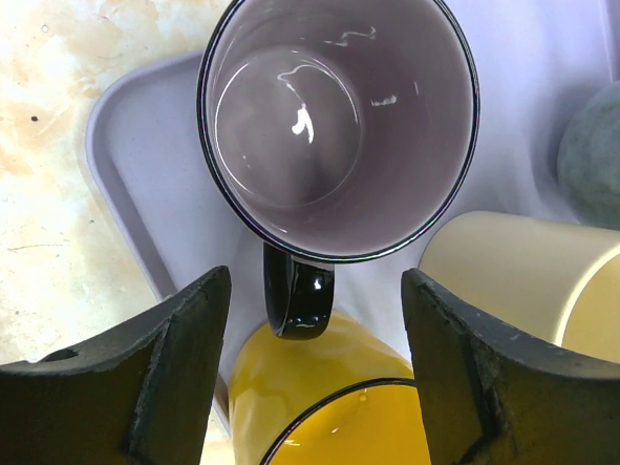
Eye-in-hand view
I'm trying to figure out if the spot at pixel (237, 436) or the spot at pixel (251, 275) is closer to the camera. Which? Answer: The spot at pixel (237, 436).
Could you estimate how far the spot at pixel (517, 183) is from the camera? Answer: Roughly 245 mm.
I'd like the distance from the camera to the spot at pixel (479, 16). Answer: Roughly 219 mm.
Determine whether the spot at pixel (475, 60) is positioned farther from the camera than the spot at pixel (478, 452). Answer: Yes.
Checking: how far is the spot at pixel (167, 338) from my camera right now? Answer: Roughly 90 mm.
